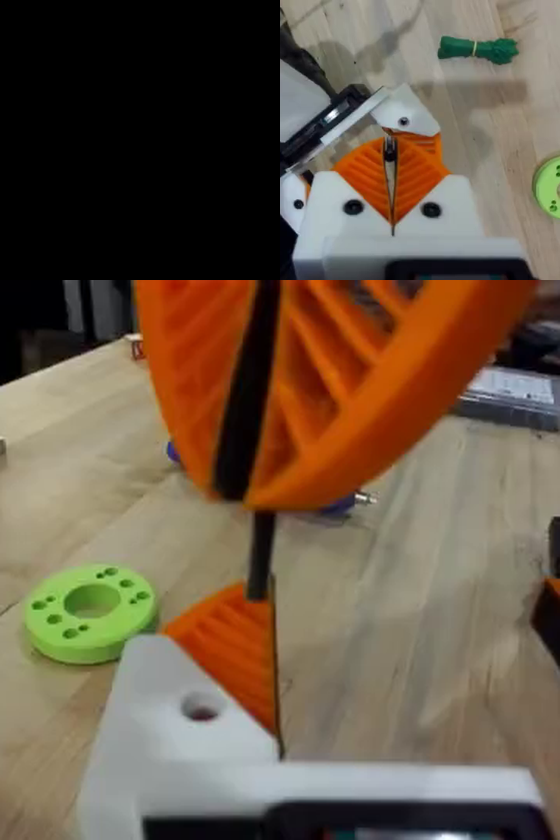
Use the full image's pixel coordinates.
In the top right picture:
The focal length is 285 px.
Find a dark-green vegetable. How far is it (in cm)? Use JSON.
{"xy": [480, 49], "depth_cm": 37.4}
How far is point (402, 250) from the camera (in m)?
0.10
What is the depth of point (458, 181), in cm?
14.3
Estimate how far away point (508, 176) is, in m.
0.41
